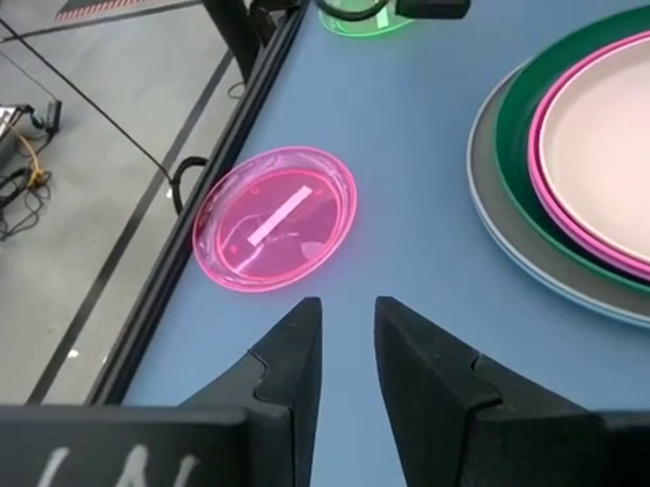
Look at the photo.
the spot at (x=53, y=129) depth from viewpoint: 2.477 m.
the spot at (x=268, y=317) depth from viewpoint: 0.350 m.
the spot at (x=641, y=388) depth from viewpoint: 0.244 m.
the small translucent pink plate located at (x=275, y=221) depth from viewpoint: 0.400 m.
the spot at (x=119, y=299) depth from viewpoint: 1.598 m.
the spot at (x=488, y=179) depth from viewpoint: 0.327 m.
